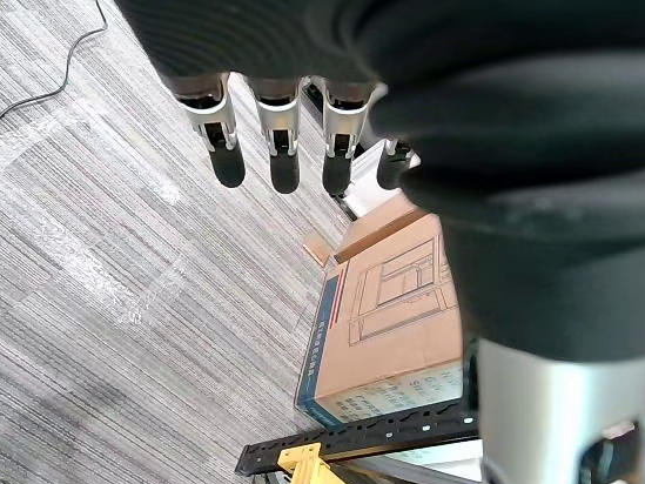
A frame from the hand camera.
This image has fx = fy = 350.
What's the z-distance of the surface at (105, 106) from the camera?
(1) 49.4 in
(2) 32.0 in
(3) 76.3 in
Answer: (2) 32.0 in
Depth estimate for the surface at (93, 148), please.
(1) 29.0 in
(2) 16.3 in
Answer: (1) 29.0 in
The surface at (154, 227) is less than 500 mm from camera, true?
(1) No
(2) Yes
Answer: (1) No
